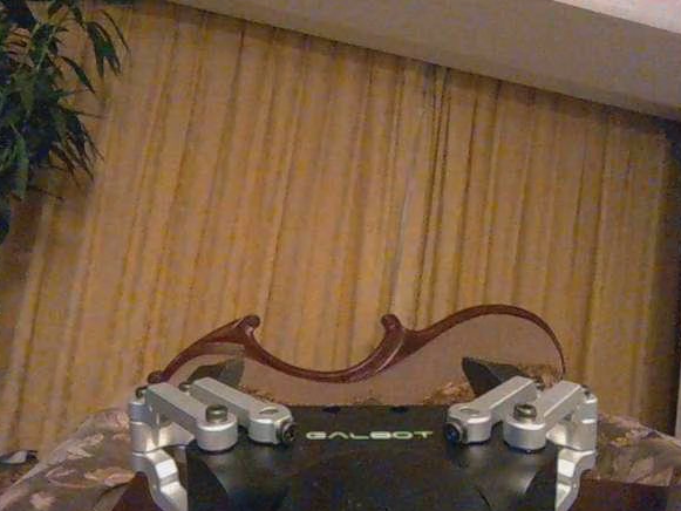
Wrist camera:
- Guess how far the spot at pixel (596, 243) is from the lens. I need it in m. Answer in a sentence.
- The depth is 2.69 meters.
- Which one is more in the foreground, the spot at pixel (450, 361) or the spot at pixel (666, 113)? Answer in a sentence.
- The spot at pixel (450, 361) is closest.
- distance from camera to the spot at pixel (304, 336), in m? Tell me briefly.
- About 2.36 meters from the camera.
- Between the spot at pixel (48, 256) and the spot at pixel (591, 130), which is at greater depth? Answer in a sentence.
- The spot at pixel (591, 130) is further away.
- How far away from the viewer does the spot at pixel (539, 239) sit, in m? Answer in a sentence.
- That's 2.63 meters.
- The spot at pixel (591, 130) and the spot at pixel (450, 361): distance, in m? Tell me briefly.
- Roughly 1.79 meters.
